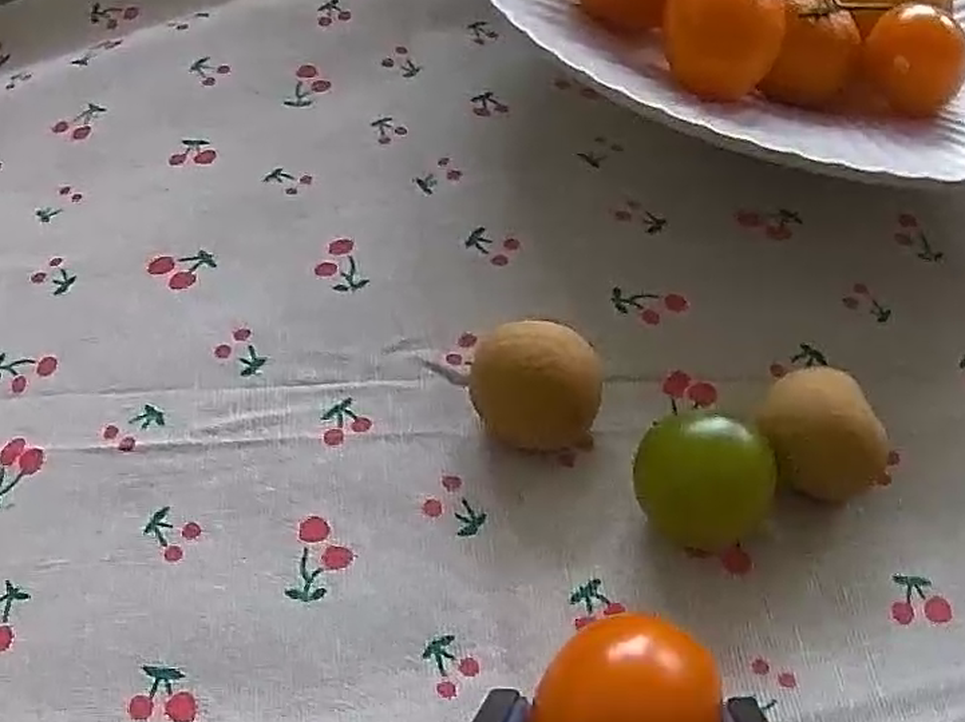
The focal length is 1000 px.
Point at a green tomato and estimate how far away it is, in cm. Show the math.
Position in the image: (706, 469)
Endpoints: (633, 482), (775, 482)
Span in pixels = 775 - 633 = 142 px
True span ~ 2.7 cm
Depth = focal length * true span / span in pixels = 1000 * 2.7 / 142 = 19.0 cm
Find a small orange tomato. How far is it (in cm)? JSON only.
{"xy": [720, 16], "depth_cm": 23.0}
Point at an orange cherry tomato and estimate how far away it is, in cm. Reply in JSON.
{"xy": [624, 710], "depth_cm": 14.1}
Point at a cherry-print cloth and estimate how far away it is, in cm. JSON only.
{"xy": [111, 463], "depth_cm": 19.5}
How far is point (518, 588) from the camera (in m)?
0.192
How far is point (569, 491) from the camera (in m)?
0.205
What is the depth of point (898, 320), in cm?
24.3
